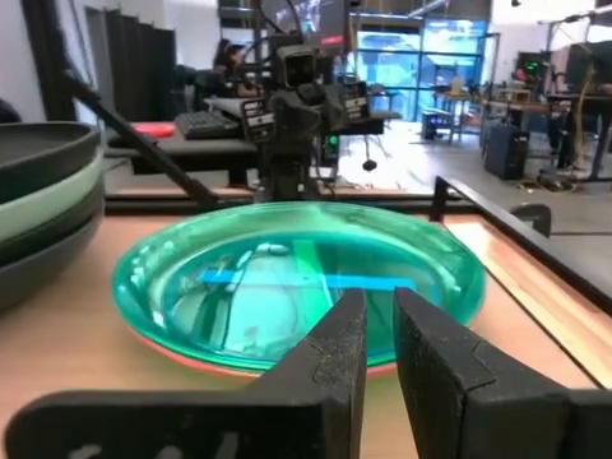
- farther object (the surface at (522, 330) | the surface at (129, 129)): surface at (129, 129)
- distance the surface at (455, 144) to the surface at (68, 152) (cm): 643.0
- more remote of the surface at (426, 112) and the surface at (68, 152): surface at (426, 112)
